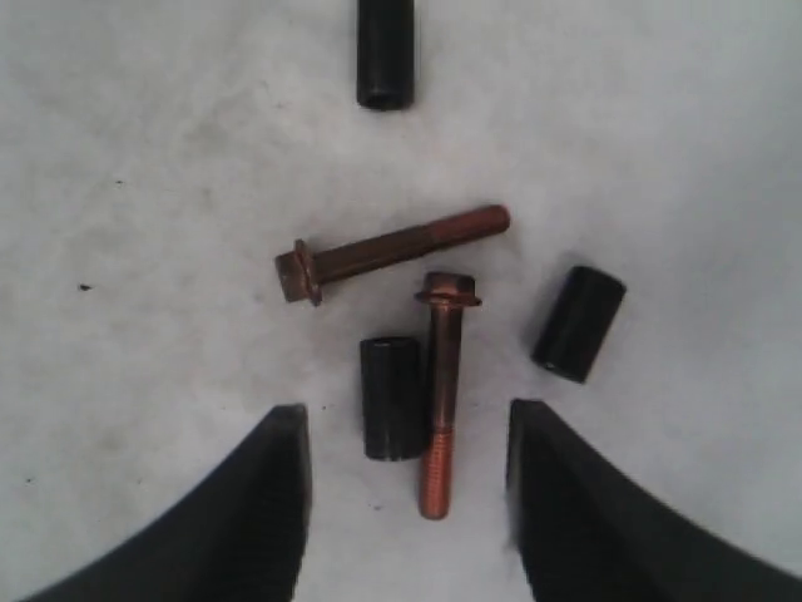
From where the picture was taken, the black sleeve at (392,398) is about 19 cm away.
